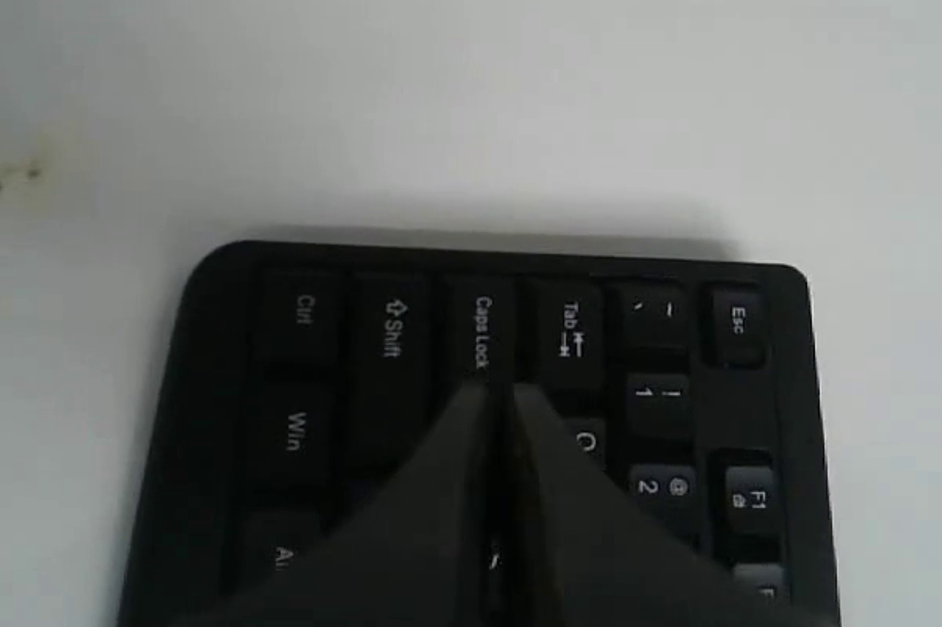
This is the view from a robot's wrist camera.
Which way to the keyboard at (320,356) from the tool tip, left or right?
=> left
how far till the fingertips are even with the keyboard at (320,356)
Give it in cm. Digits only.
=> 4.1
